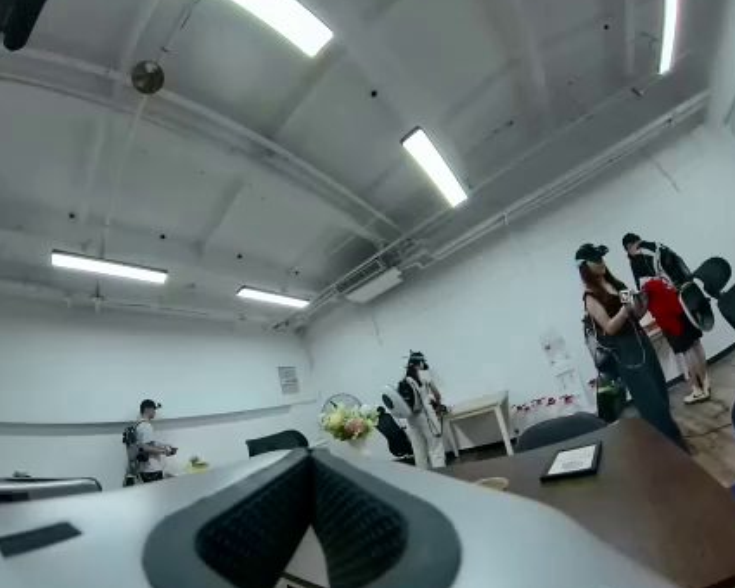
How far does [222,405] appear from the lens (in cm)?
328.7

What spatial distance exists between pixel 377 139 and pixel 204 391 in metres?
4.016

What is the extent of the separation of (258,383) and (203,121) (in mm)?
3781

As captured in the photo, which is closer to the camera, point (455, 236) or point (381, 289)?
point (455, 236)

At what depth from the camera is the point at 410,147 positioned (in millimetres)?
2001

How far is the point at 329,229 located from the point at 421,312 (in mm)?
1862

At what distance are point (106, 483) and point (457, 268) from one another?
5432mm

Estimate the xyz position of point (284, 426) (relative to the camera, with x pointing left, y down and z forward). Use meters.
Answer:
(1.380, 2.291, 4.014)

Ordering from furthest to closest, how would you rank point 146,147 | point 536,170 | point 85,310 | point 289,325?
point 289,325
point 536,170
point 85,310
point 146,147

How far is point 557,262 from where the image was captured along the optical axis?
3104 millimetres

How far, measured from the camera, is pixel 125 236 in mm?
2120

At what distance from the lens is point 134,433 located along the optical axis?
1914mm

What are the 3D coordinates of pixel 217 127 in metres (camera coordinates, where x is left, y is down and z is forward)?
(1.213, -1.472, 1.823)

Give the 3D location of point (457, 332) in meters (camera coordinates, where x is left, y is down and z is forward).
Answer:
(-1.283, 0.535, 3.693)

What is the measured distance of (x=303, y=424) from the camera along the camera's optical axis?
433.8cm

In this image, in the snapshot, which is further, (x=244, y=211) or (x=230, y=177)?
(x=244, y=211)

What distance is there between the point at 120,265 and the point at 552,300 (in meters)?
4.779

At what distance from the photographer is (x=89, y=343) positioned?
7.004 feet

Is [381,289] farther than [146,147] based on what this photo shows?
Yes

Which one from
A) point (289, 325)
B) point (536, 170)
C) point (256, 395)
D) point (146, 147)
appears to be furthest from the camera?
point (289, 325)

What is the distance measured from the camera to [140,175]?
5.894ft

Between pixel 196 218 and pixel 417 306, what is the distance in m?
3.310

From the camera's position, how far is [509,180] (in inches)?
134.58
